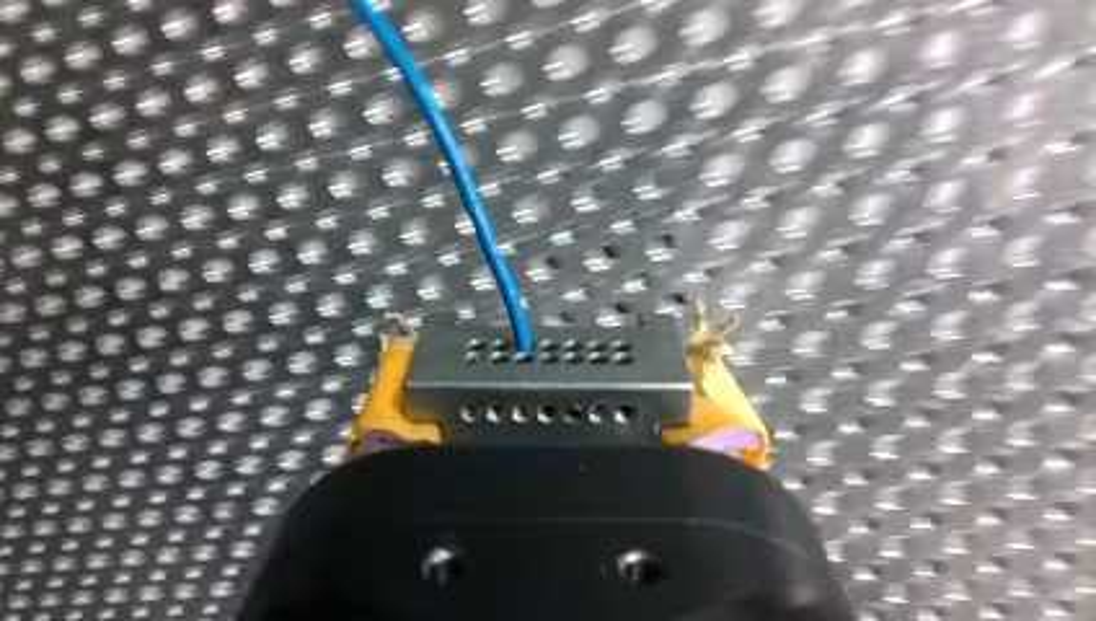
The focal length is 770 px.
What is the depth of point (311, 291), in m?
0.282
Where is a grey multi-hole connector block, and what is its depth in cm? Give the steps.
Pixel: (595, 389)
Opposite edges: (406, 384), (688, 378)
Size in the image = √((688 - 406)² + (384 - 378)²) = 282 px
Physical size ≈ 4.3 cm
Distance from the camera = focal length × physical size / size in the image = 770 × 4.3 / 282 = 11.7 cm
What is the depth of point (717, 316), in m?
0.254
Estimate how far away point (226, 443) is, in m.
0.320
